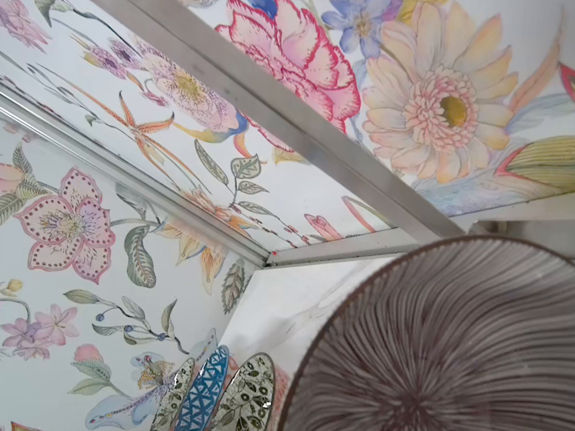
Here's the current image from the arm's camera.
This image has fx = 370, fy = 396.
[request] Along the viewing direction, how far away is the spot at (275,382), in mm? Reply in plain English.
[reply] The spot at (275,382) has a depth from the camera of 273 mm.
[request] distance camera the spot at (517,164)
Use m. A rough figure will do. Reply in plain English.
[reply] Looking through the camera, the spot at (517,164) is about 0.24 m away.
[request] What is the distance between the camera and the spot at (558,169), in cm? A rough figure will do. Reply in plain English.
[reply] Looking through the camera, the spot at (558,169) is about 22 cm away.
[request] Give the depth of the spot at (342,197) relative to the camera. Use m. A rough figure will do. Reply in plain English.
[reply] The spot at (342,197) is at a depth of 0.41 m.
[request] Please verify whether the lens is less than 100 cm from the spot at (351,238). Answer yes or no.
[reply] Yes.
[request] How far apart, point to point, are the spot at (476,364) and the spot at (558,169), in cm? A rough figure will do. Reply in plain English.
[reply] The estimated distance from the spot at (558,169) to the spot at (476,364) is 18 cm.
